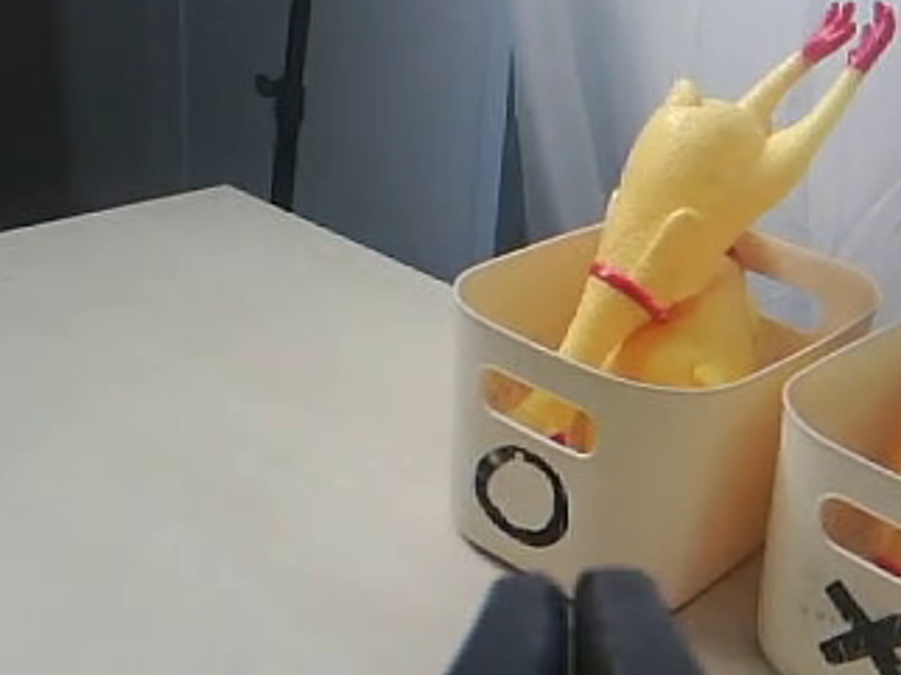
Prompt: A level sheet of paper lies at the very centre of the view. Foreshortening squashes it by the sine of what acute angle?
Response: 25°

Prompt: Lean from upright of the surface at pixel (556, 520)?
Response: 4°

